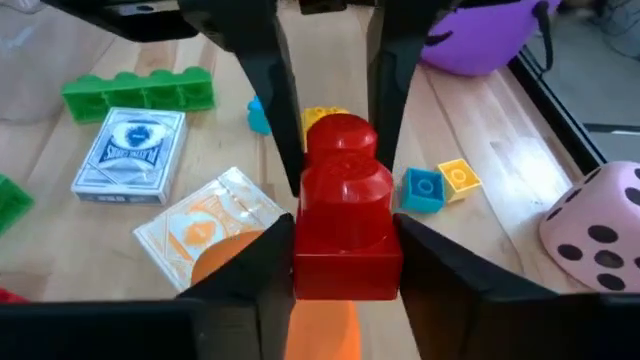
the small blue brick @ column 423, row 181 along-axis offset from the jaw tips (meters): 0.17
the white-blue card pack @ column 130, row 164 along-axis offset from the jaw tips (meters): 0.15
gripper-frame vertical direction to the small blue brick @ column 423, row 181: down
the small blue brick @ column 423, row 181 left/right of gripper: right
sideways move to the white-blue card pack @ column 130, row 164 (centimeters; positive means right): -16
